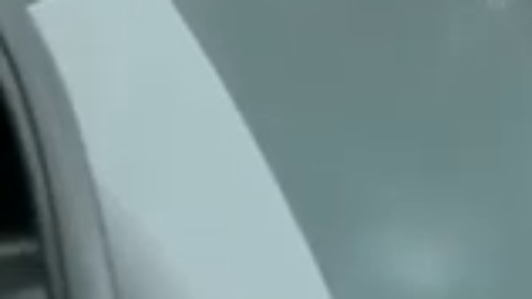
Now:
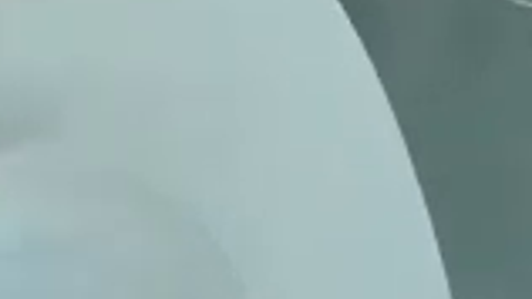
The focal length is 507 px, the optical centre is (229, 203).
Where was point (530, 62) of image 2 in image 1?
out of view
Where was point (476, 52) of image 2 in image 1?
out of view
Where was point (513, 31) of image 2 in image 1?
out of view
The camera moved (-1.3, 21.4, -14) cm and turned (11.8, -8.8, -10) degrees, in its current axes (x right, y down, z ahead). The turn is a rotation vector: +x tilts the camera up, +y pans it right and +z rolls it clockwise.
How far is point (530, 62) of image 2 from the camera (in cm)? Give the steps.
In image 1: out of view, so can't triangulate
Depth by eye ≈ 130.2 cm
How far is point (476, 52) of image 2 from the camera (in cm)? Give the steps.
In image 1: out of view, so can't triangulate
Depth by eye ≈ 137.4 cm
